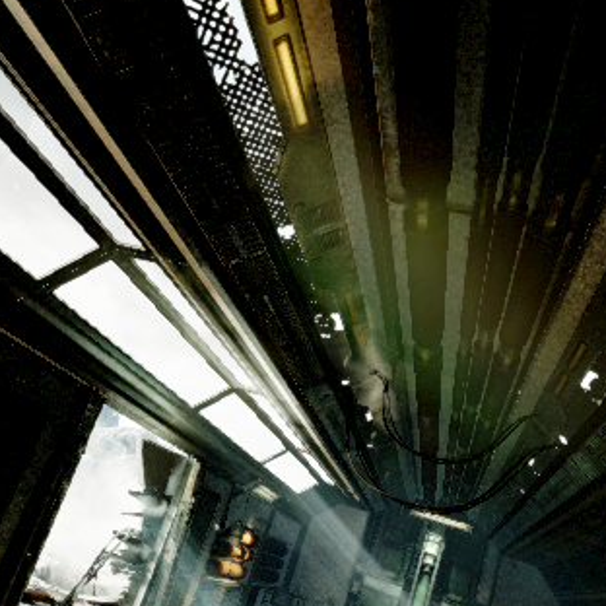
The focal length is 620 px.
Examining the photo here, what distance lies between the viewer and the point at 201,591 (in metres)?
11.3

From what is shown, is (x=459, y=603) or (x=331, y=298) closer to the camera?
(x=331, y=298)

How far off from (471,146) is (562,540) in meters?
9.38

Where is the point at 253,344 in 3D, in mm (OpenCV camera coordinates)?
(-508, 427, 6237)

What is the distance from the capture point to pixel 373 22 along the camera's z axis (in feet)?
11.2

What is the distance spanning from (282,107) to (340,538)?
51.6 feet

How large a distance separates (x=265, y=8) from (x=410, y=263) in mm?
2282

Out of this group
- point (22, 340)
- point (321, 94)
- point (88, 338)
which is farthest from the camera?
point (88, 338)

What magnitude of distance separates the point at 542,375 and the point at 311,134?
3752 millimetres

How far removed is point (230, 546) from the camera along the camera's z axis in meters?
12.1

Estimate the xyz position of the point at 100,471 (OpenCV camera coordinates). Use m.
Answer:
(-8.05, 6.65, 23.99)

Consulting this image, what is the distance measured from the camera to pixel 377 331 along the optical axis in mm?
6608

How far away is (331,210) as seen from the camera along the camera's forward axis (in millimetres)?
4627

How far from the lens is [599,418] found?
5.74m

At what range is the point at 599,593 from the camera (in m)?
11.6

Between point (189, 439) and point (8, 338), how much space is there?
4058 mm

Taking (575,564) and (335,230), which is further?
(575,564)

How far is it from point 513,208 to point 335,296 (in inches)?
76.3

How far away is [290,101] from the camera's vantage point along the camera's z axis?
363 cm

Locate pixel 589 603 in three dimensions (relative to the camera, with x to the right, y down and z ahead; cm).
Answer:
(593, 623, 1264)

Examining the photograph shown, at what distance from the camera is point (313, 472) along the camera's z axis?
44.5 ft

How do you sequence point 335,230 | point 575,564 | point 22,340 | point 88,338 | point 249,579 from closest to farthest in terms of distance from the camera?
point 335,230
point 22,340
point 88,338
point 575,564
point 249,579
